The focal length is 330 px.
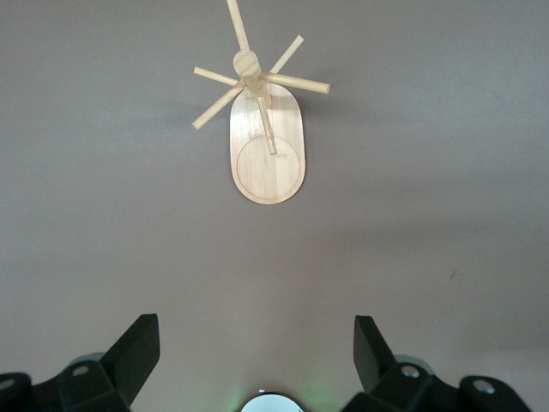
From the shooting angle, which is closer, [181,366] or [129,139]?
[129,139]

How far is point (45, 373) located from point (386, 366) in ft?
2.86

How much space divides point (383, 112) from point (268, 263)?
0.36m

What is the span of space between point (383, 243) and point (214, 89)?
432mm

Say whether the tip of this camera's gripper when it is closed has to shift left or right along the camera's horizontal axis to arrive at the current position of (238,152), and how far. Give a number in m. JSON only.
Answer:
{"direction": "left", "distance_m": 0.062}

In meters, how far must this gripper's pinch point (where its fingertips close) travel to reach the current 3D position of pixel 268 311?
0.54

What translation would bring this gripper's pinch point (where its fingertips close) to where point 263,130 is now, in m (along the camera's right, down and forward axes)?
(-0.014, -0.207, 0.443)

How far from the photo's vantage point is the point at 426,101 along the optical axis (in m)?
0.60

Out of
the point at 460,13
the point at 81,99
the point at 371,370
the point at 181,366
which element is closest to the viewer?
the point at 371,370

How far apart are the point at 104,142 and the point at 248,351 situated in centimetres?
50.8

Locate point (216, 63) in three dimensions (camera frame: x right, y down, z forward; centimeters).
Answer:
(-10.9, -26.4, 59.7)

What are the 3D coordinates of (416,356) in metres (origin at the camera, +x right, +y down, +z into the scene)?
(0.292, 0.308, 0.692)

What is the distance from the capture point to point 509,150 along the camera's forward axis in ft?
2.01

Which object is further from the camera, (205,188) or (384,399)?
(205,188)

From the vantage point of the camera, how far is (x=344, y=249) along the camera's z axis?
654 millimetres

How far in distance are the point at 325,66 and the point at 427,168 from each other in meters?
0.27

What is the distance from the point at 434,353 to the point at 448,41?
1.990 ft

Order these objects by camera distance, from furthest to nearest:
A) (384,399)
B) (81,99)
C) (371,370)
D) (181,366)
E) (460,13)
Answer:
(181,366) > (81,99) > (460,13) > (371,370) > (384,399)

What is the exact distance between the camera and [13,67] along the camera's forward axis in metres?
0.60

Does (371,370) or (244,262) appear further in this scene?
(244,262)

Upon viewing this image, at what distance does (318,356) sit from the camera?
0.70 meters

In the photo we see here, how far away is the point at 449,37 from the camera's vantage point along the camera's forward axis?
57.9 cm

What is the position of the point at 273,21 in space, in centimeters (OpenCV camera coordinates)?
(-0.7, -33.3, 58.2)

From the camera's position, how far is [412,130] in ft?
2.00

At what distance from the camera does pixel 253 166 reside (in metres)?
0.62

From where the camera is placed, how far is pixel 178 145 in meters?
0.62

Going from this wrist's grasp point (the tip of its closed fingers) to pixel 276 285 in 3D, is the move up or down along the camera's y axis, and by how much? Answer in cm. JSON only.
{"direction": "down", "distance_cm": 9.0}
